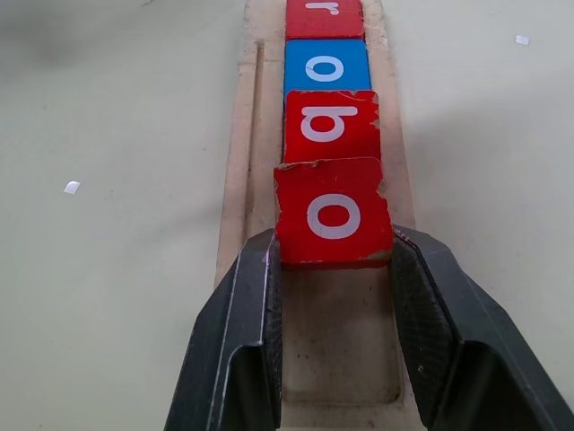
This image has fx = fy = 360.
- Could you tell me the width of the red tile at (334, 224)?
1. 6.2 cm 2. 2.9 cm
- 2. 2.9 cm
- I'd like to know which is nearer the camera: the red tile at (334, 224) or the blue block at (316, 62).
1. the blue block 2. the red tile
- 2. the red tile
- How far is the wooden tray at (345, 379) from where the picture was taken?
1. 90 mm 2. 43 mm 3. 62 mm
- 1. 90 mm
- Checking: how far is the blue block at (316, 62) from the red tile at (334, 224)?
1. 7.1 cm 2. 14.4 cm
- 1. 7.1 cm
